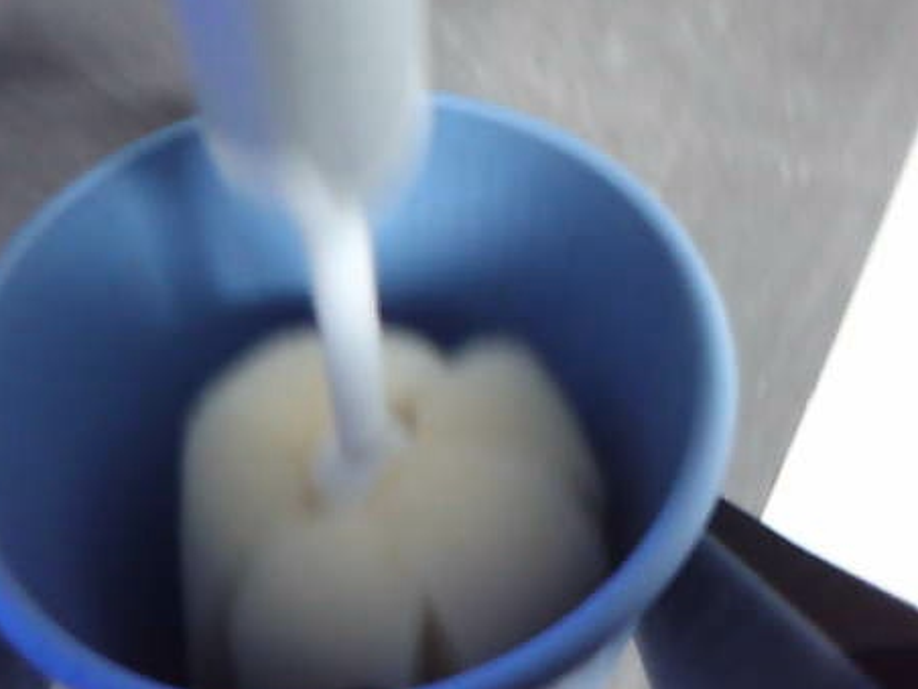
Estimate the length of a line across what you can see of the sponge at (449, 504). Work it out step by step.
Physical size ≈ 5.3 cm
Endpoints: (181, 524), (600, 494)
Apparent size = √((600 − 181)² + (524 − 494)²) = 420 px
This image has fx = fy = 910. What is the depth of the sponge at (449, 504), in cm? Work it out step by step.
Depth = focal length × physical size / apparent size = 910 × 5.3 / 420 = 11.5 cm
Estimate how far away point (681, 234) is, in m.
0.093
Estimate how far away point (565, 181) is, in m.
0.105
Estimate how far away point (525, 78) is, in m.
0.272
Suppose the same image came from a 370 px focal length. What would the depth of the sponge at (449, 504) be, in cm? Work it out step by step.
Depth = focal length × physical size / apparent size = 370 × 5.3 / 420 = 4.7 cm
